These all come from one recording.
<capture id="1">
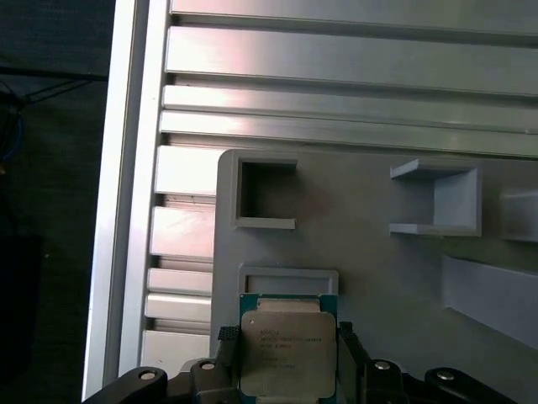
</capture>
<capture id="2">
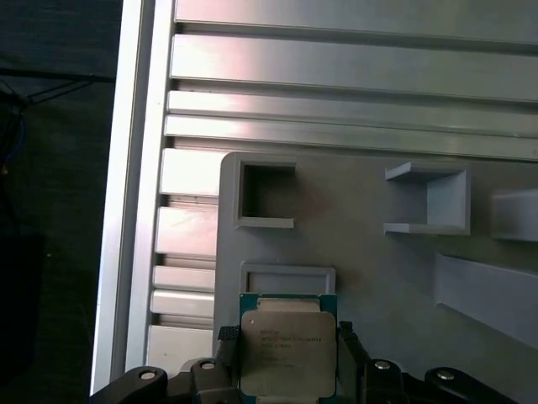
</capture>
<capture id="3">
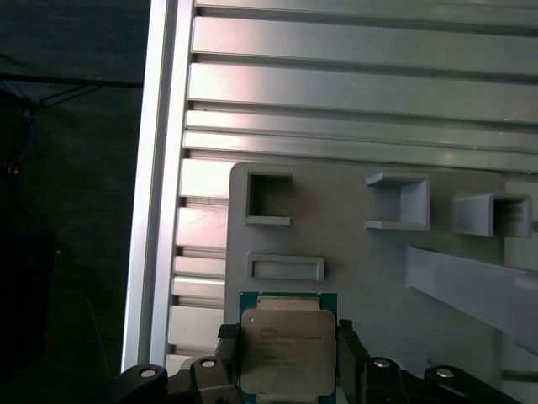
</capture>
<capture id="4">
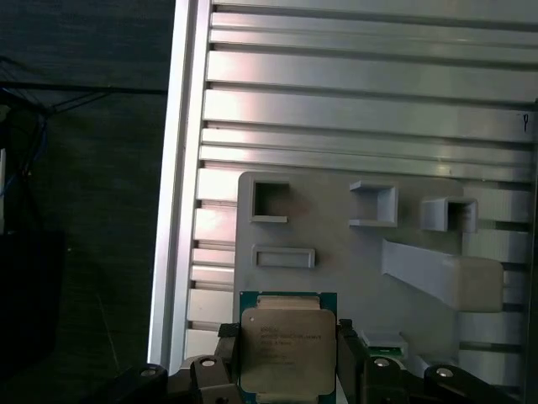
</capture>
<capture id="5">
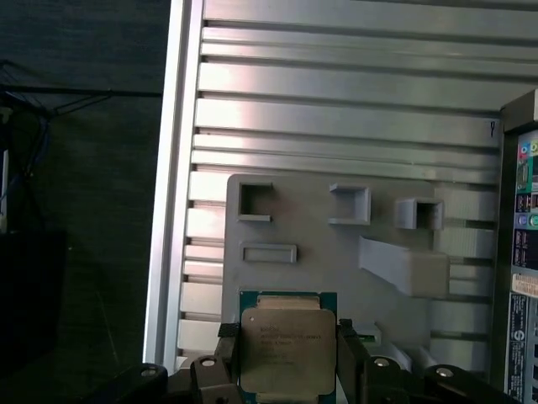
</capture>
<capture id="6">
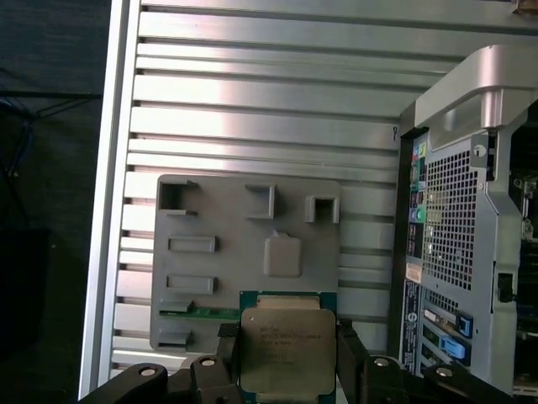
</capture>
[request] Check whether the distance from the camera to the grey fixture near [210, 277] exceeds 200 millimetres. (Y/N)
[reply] Y
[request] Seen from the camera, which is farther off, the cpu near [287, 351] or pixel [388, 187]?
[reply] pixel [388, 187]
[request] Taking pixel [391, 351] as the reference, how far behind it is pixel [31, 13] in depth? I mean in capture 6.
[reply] 946 millimetres
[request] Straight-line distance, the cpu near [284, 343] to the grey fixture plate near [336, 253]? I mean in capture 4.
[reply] 182 millimetres
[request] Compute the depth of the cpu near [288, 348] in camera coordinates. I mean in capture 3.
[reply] 149 millimetres
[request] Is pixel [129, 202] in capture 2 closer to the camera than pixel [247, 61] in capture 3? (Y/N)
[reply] Y
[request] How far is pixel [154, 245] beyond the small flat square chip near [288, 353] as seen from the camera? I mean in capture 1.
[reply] 70 millimetres
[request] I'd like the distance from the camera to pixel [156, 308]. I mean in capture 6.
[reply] 391 millimetres
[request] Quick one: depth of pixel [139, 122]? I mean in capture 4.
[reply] 1213 millimetres
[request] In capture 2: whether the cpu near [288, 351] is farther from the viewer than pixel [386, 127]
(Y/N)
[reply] N
